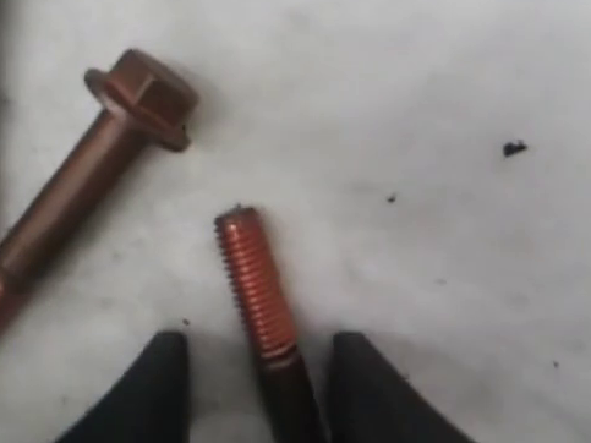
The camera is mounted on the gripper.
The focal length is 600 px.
Measure pixel (37, 148) to pixel (182, 184), straight line.
(A) 10.5 centimeters (B) 5.3 centimeters (C) 20.7 centimeters (D) 2.7 centimeters
(D)
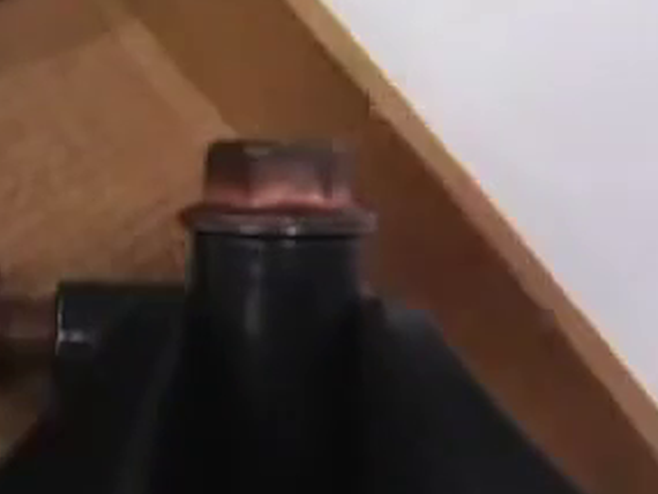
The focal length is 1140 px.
Measure pixel (352, 472) to pixel (58, 430), straight line.
(A) 1.8 centimeters (B) 0.9 centimeters (C) 3.4 centimeters
(C)
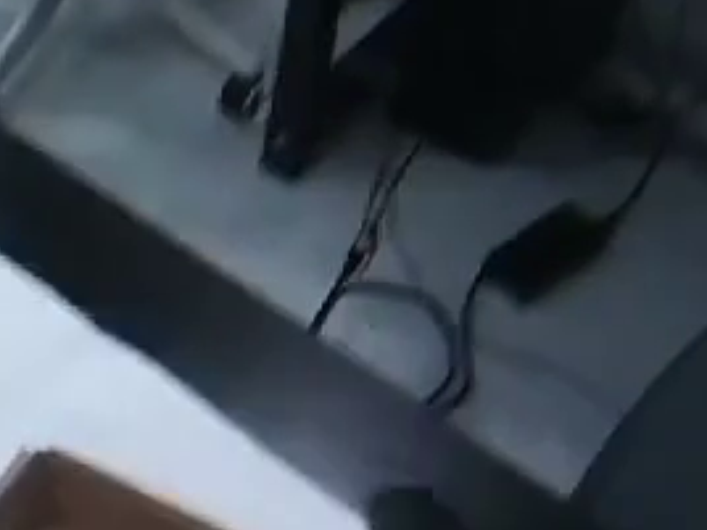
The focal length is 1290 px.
Measure pixel (679, 510) to pixel (286, 262), straight line.
(A) 153.6 centimeters (B) 73.7 centimeters
(B)
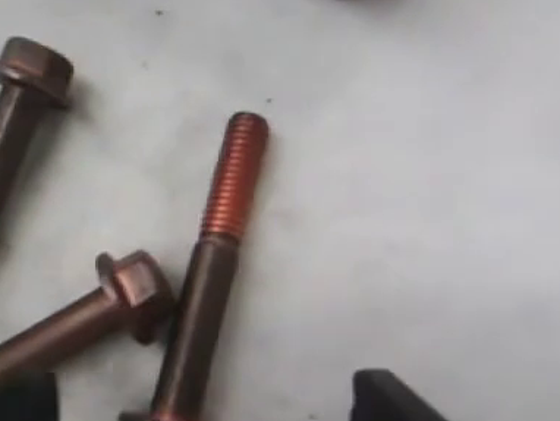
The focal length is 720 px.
Measure pixel (507, 21) to pixel (63, 383), straight line.
(A) 12.5 centimeters (B) 4.0 centimeters (C) 7.1 centimeters
(A)
